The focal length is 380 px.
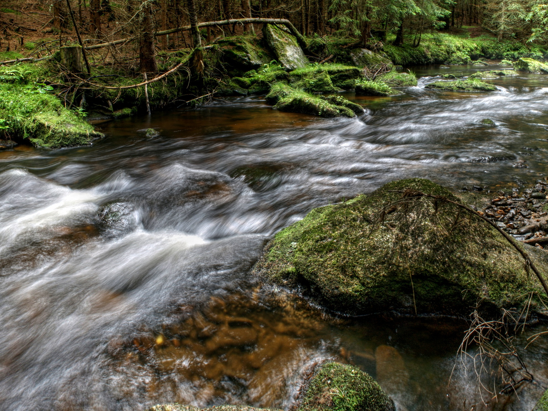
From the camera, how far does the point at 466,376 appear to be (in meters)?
2.71

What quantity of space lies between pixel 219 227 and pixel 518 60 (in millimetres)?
30426

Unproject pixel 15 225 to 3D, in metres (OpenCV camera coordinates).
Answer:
(-3.66, 0.29, 5.45)

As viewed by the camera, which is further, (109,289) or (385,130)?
(385,130)

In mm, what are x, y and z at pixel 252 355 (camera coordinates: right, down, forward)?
(-168, 1189, 3011)

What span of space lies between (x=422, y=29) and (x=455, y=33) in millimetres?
14100

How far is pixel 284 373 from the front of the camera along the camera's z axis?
112 inches

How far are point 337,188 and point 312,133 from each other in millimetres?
4002

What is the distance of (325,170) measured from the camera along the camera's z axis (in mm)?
7334

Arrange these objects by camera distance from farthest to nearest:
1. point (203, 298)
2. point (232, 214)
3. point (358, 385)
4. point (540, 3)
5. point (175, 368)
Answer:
point (540, 3) > point (232, 214) > point (203, 298) > point (175, 368) > point (358, 385)

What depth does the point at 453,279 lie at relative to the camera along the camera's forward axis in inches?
126

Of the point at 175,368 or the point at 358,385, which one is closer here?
the point at 358,385

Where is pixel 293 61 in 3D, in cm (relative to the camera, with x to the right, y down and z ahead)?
(90, -674, 1778)

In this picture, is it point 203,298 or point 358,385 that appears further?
point 203,298

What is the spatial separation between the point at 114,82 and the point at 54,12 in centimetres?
645

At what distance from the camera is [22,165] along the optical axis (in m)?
7.96

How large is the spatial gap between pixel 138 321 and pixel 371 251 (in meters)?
2.20

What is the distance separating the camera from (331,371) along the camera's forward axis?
2565 mm

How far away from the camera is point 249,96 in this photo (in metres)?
15.7

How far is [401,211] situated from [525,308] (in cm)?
125

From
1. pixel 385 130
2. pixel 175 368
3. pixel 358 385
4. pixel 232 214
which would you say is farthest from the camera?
pixel 385 130

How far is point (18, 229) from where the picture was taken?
530 cm

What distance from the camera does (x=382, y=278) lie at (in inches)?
130
